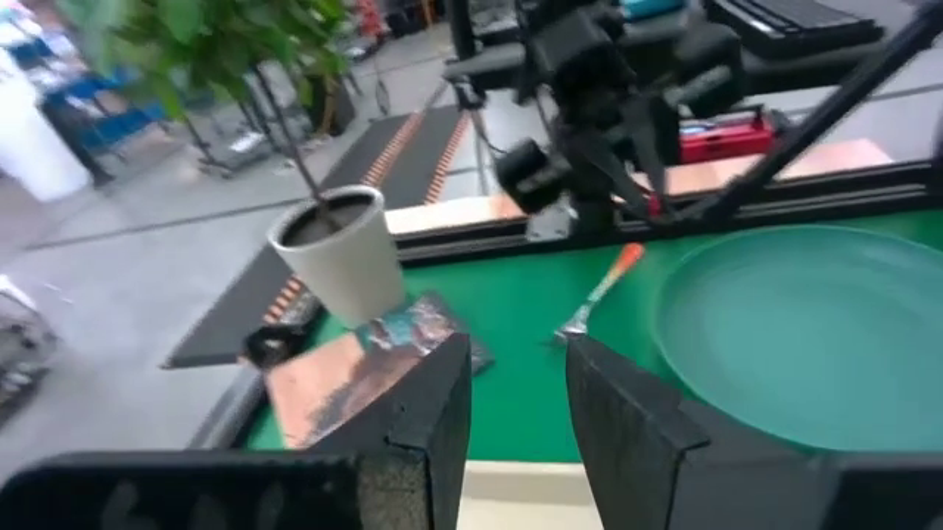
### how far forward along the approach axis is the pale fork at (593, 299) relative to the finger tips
Approx. 38.8 centimeters.

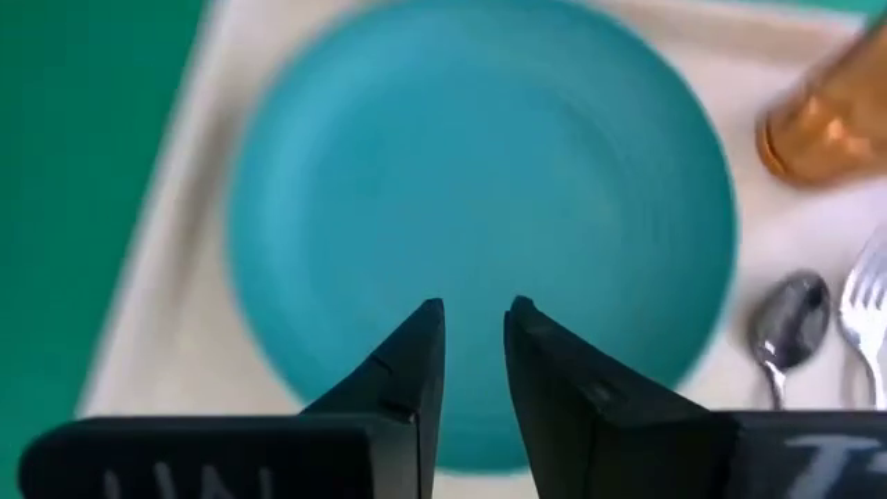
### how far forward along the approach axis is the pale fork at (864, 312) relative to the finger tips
Approx. 11.8 centimeters.

